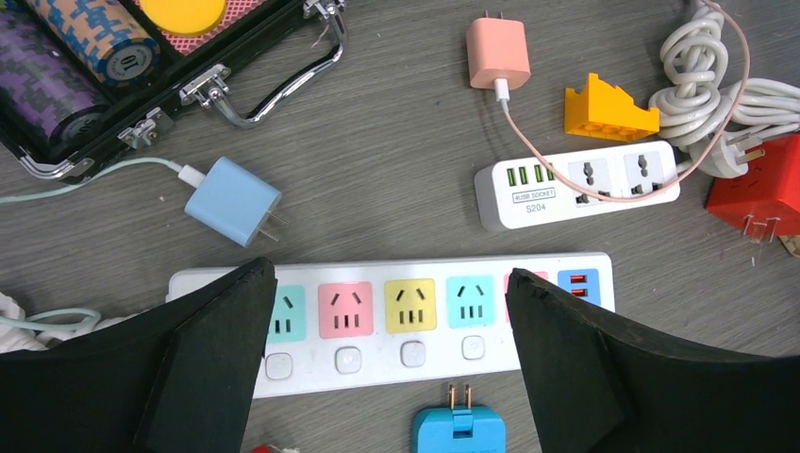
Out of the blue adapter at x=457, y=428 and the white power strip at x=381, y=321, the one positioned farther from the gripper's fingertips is the blue adapter.
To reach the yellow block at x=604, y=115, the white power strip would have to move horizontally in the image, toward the right.
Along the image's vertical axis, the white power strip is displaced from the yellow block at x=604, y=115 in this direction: down.
